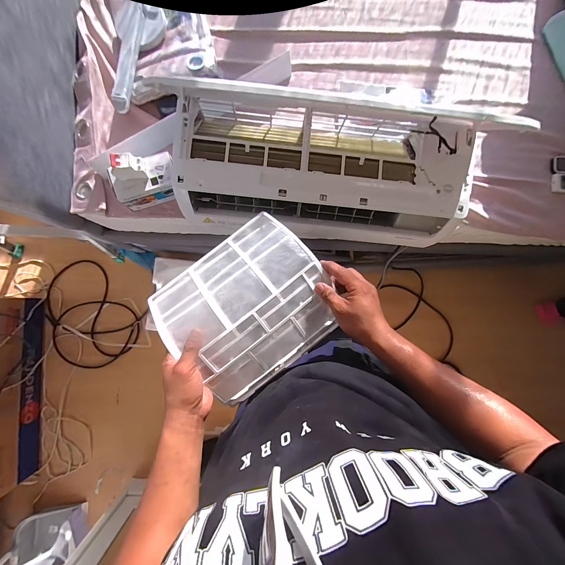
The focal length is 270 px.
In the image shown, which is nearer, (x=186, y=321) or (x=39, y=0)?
(x=186, y=321)

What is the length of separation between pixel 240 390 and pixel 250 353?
7.4 centimetres

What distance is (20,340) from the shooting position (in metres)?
1.18

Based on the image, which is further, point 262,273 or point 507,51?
point 507,51

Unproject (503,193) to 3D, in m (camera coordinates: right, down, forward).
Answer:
(0.709, -0.285, 0.873)

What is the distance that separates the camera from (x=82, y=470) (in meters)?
1.26

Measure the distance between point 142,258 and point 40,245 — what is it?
1.563 feet

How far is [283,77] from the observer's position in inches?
33.20

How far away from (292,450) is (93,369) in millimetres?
1420

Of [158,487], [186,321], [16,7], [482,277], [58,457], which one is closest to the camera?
[158,487]

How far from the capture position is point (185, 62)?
0.77 metres

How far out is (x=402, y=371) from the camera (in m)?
0.40

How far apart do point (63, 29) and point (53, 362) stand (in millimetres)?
1278

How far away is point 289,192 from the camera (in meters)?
0.66

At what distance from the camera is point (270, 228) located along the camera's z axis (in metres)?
0.55

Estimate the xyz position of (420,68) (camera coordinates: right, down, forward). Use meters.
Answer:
(0.437, -0.679, 0.865)

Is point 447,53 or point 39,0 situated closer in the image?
point 39,0

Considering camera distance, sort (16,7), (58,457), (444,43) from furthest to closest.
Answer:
(58,457)
(444,43)
(16,7)

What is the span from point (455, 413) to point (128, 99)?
105.1 cm

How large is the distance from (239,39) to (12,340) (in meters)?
1.46

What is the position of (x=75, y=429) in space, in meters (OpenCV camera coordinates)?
(-0.968, 0.687, 1.271)

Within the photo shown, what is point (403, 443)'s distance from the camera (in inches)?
9.66

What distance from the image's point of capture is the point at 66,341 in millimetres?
1278
